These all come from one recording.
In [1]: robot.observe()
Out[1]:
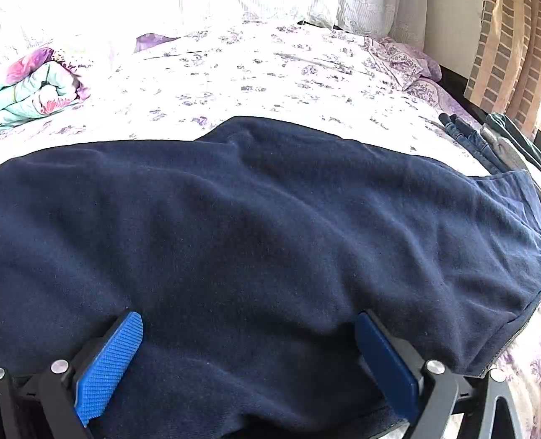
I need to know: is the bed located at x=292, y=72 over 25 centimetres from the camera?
Yep.

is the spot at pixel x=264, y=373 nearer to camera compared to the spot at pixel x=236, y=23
Yep.

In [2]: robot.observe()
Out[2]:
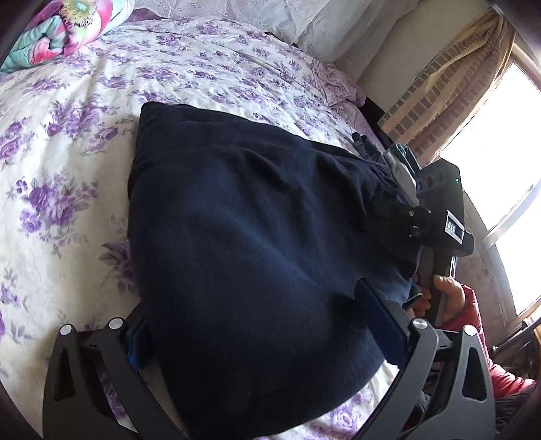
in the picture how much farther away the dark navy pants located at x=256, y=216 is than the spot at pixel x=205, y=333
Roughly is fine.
The gap is 4 centimetres.

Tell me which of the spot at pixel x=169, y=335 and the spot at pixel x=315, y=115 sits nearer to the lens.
Should be the spot at pixel x=169, y=335.

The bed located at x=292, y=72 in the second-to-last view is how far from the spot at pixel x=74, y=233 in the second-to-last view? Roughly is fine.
Around 58 centimetres.

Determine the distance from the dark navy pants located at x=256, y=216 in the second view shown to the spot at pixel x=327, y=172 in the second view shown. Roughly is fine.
It comes to 7 centimetres.

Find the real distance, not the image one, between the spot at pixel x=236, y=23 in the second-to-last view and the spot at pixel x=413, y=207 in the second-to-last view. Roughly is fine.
They're about 70 centimetres apart.

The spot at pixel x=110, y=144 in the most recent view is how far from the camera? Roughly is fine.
12 centimetres.

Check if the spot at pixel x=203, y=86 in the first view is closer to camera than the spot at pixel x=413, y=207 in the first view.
Nope.

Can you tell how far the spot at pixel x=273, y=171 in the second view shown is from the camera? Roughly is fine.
Around 12 centimetres.

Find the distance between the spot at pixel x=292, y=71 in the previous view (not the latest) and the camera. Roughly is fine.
The camera is 54 centimetres from the spot at pixel x=292, y=71 in the previous view (not the latest).

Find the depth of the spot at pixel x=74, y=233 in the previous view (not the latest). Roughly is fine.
I'd say 10 centimetres.

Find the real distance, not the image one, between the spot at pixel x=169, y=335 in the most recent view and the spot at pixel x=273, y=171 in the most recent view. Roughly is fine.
Close to 10 centimetres.

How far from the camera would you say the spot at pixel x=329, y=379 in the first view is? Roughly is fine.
9 centimetres, roughly.

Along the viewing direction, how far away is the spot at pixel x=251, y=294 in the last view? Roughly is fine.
The camera is 8 centimetres from the spot at pixel x=251, y=294 in the last view.

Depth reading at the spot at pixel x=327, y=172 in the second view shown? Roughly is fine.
It's 15 centimetres away.

